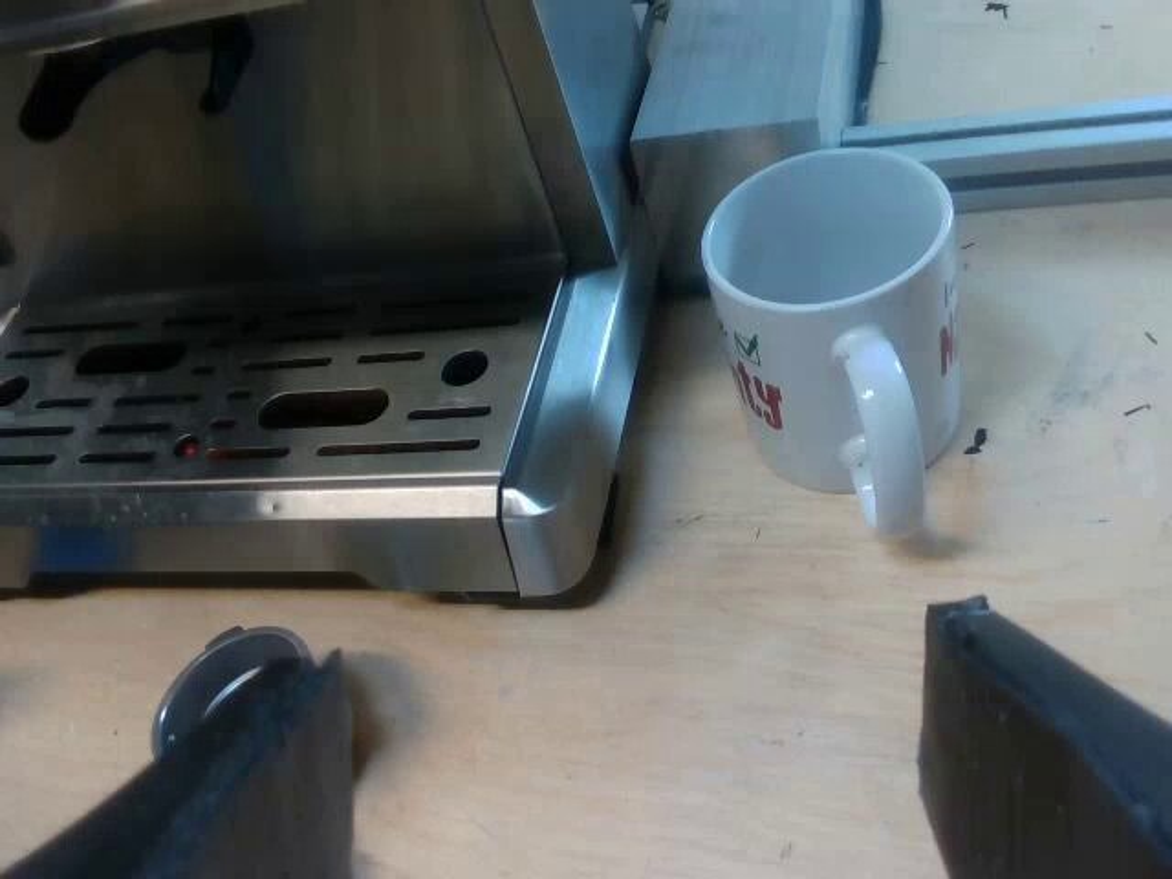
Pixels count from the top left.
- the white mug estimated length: 12 cm
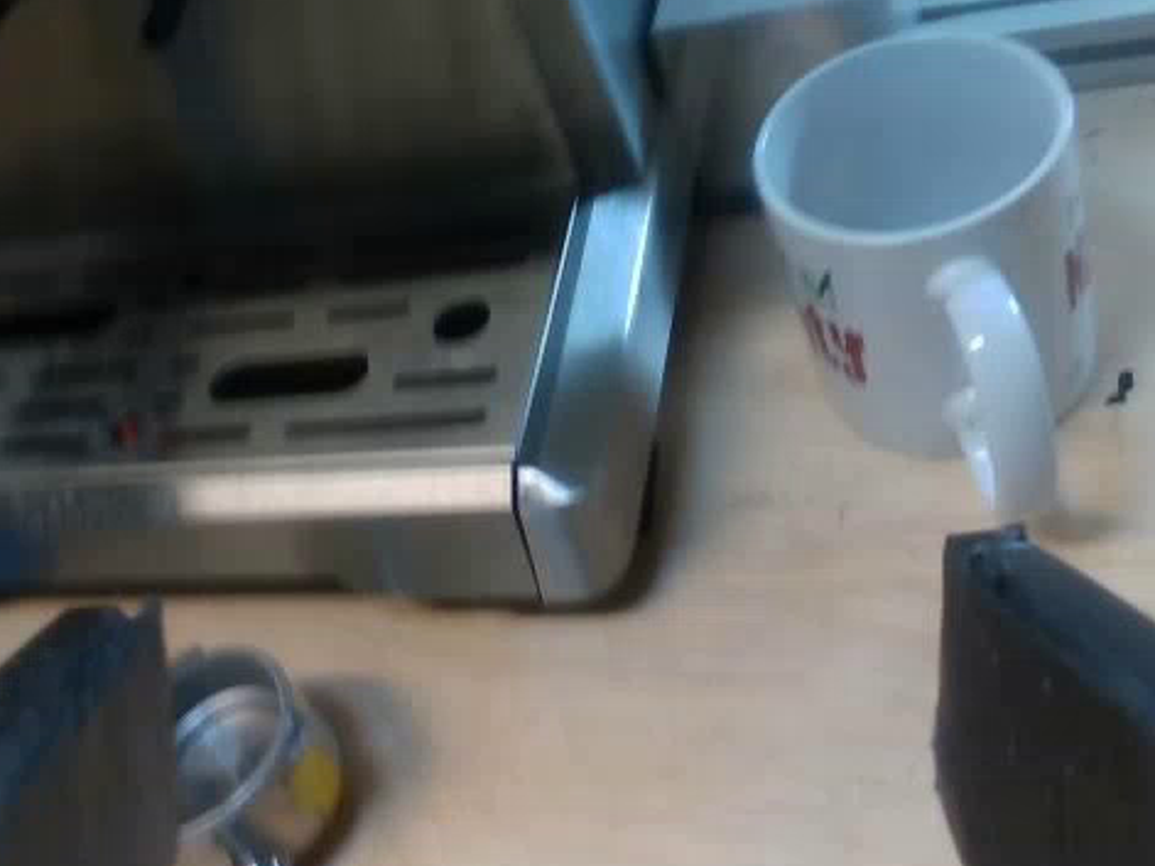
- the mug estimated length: 12 cm
